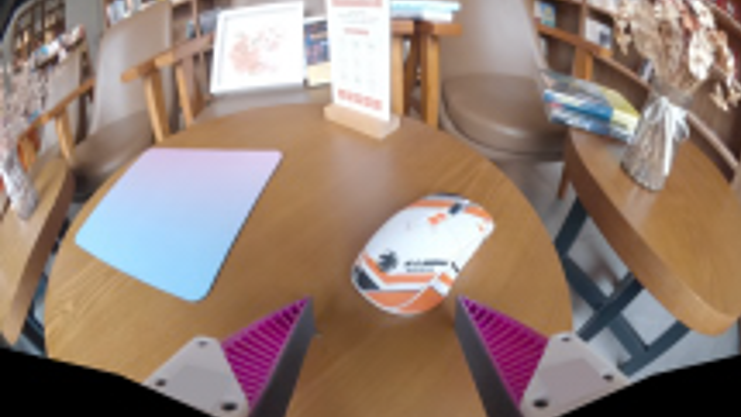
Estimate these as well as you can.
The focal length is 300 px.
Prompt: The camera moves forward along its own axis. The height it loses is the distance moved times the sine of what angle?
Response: 44°

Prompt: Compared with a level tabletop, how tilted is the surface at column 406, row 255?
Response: 5°

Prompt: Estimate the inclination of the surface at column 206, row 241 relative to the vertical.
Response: 90°

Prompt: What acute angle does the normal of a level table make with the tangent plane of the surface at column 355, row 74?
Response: 1°

